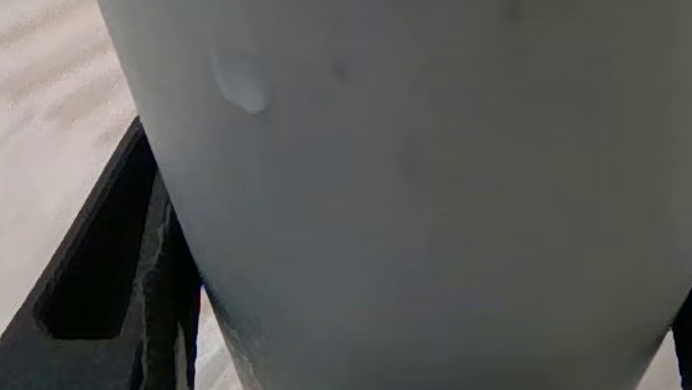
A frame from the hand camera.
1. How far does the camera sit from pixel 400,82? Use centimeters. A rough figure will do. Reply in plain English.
The depth of pixel 400,82 is 5 centimeters.
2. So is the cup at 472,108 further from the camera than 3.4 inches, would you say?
no
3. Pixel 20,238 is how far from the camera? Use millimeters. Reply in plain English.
Along the camera's viewing axis, pixel 20,238 is 207 millimeters out.
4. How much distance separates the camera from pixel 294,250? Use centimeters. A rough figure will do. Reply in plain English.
Looking through the camera, pixel 294,250 is about 7 centimeters away.
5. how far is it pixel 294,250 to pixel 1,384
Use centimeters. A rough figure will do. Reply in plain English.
The actual distance between pixel 294,250 and pixel 1,384 is close to 3 centimeters.
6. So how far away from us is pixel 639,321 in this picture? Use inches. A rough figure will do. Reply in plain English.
From where the picture was taken, pixel 639,321 is about 3 inches away.
